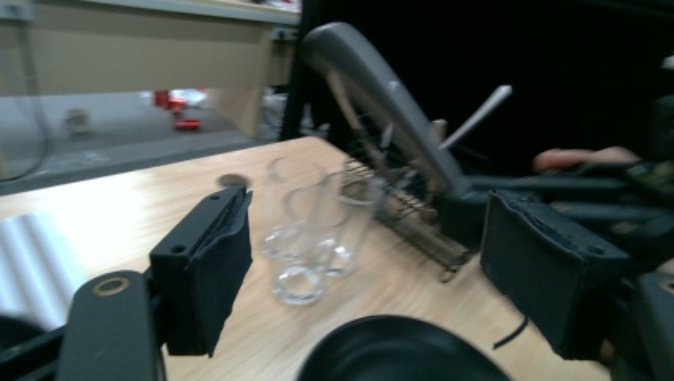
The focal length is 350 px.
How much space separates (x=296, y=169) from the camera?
397mm

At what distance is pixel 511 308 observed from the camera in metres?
0.434

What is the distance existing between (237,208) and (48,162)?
1.847 m

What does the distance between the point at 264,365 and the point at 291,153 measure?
1.357 feet

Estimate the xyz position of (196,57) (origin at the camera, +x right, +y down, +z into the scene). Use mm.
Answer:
(-662, -627, 1623)

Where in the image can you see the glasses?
(310,230)

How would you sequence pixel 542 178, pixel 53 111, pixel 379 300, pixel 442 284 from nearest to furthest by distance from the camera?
pixel 542 178 → pixel 379 300 → pixel 442 284 → pixel 53 111

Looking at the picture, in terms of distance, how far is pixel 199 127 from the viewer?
2080 millimetres

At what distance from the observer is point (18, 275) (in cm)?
31.6

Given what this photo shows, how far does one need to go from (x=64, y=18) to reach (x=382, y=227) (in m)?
1.405

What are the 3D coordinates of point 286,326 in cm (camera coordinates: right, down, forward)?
(-4.9, 13.4, 33.9)

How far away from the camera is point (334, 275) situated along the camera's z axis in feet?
1.337

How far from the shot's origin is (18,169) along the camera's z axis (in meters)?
1.394

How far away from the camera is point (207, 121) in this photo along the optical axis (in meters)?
2.197

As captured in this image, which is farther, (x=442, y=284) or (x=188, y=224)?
(x=442, y=284)

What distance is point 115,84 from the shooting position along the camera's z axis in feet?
4.707

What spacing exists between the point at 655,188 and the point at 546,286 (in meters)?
0.136

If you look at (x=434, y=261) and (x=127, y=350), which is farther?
(x=434, y=261)
